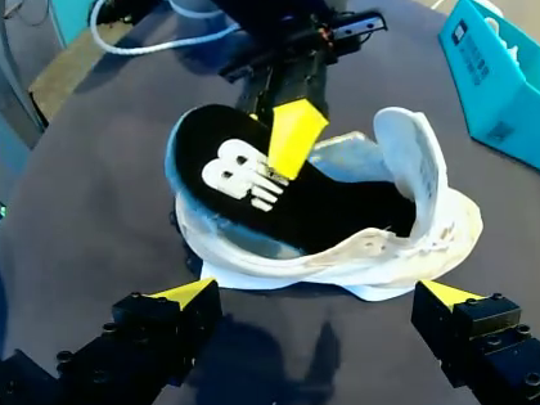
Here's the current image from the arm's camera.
(1) Based on this photo, what's the distance between the black insole at (x=261, y=184) and the point at (x=397, y=120)?
1: 12.7 centimetres 2: 19.1 centimetres 3: 8.5 centimetres 4: 5.7 centimetres
Solution: 3
(2) What's the straight distance from the shoe at (x=404, y=241) over to the point at (x=454, y=152)?
1: 26.5 centimetres 2: 12.5 centimetres
Solution: 1
(3) Give me the range from the camera to the shoe at (x=404, y=241).
1: 9.9 centimetres 2: 6.4 centimetres 3: 15.2 centimetres 4: 4.2 centimetres
Solution: 3
(4) Along the optical axis, what's the offset from the black insole at (x=261, y=184) to the point at (x=392, y=359)?
1: 7.1 centimetres 2: 4.4 centimetres
Solution: 1
